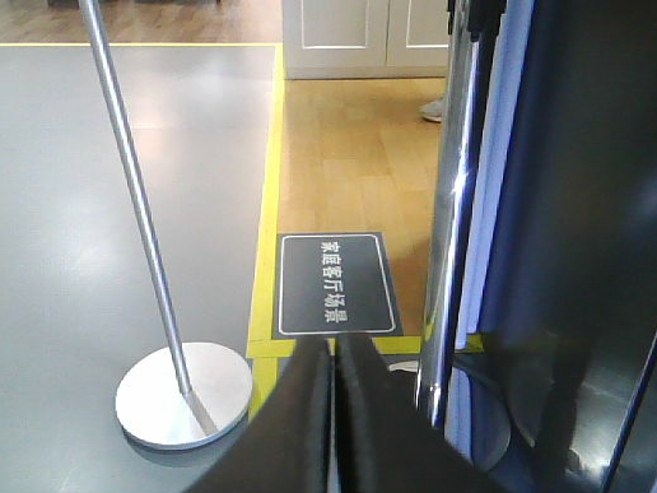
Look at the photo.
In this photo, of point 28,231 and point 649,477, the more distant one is point 28,231.
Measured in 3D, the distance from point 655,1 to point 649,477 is 536 mm.
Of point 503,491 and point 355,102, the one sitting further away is point 355,102.
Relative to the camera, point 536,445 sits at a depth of 1126 mm.
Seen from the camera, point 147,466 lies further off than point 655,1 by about 524 mm.
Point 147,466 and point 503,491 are 1252 mm apart.
